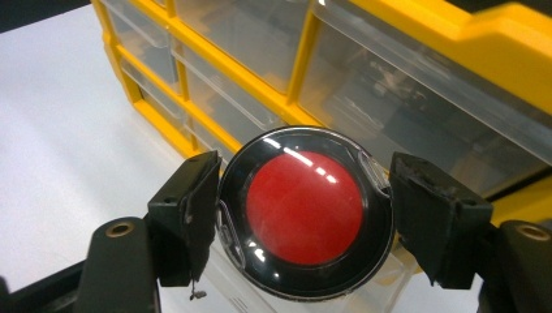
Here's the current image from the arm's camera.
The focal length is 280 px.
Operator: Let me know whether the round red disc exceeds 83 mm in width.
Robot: nope
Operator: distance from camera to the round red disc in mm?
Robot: 85 mm
